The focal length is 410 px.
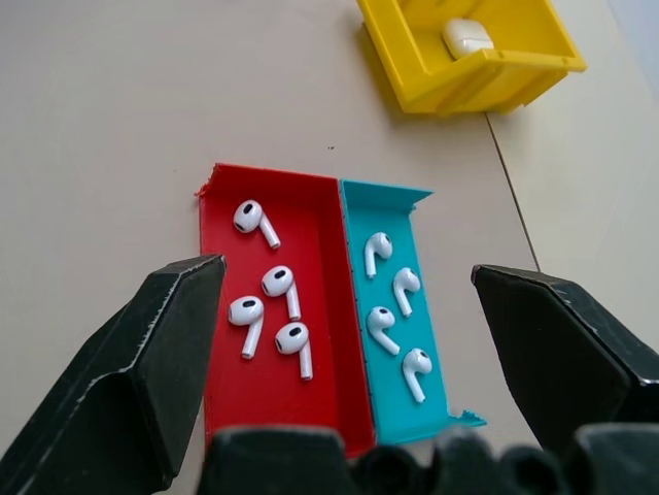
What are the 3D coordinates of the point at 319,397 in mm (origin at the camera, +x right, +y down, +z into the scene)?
(-2, 80, 215)

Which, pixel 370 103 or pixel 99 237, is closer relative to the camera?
pixel 99 237

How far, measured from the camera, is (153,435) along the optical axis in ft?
0.205

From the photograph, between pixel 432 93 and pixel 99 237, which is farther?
pixel 432 93

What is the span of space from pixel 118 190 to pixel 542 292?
0.676 feet

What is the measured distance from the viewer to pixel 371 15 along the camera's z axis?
31.4 cm

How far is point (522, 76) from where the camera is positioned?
1.066 ft

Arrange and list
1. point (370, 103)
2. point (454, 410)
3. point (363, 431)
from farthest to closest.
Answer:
point (370, 103), point (454, 410), point (363, 431)

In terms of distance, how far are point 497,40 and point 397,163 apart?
185 mm

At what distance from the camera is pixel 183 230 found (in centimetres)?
22.0

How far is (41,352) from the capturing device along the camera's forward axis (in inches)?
6.79

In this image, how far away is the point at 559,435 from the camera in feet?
0.237

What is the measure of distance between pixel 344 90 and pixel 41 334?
0.254 m

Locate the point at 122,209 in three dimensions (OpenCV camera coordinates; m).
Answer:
(-0.105, -0.019, 0.210)

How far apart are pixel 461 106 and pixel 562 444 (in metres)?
0.334

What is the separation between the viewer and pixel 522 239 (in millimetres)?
344

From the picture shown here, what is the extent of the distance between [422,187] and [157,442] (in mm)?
281

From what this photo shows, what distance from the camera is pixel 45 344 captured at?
0.570ft

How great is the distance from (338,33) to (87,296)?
10.99 inches

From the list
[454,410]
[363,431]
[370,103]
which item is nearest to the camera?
[363,431]

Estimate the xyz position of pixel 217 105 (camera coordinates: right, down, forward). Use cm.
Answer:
(-6.8, -9.0, 25.9)

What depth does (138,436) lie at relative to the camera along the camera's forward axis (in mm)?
62
